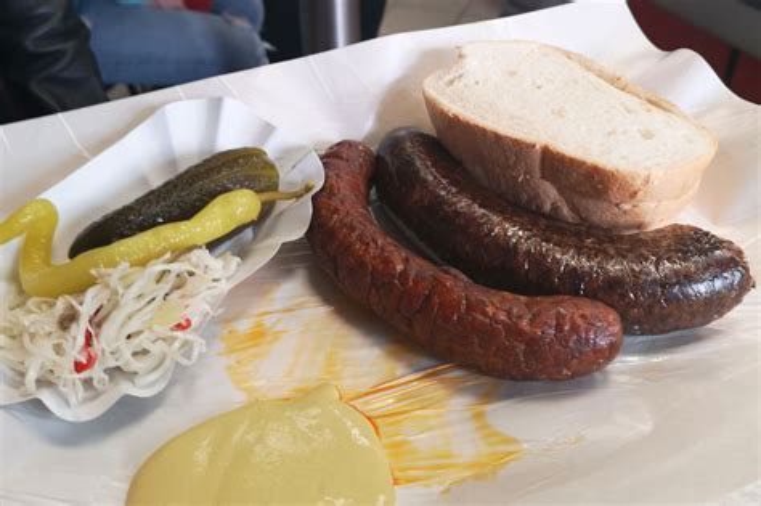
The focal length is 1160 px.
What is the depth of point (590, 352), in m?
0.405
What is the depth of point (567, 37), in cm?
58.4
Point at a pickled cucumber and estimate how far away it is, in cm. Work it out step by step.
Position in the image: (183, 196)
Opposite edges: (69, 248), (270, 159)
Size in pixels = √((270 - 69)² + (248 - 159)²) = 220 px
Real size ≈ 8.5 cm
Depth = focal length · real size / size in pixels = 1160 · 8.5 / 220 = 44.8 cm
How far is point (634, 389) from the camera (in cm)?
41.9
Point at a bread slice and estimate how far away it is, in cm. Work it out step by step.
Position in the image: (567, 134)
Opposite edges: (426, 82), (699, 182)
Size in pixels = √((699 - 426)² + (182 - 82)²) = 291 px
Real size ≈ 12.4 cm
Depth = focal length · real size / size in pixels = 1160 · 12.4 / 291 = 49.4 cm
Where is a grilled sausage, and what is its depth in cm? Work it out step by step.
Position in the image: (559, 248)
Opposite edges: (376, 183), (739, 302)
Size in pixels = √((739 - 376)² + (302 - 183)²) = 382 px
Real size ≈ 14.3 cm
Depth = focal length · real size / size in pixels = 1160 · 14.3 / 382 = 43.4 cm
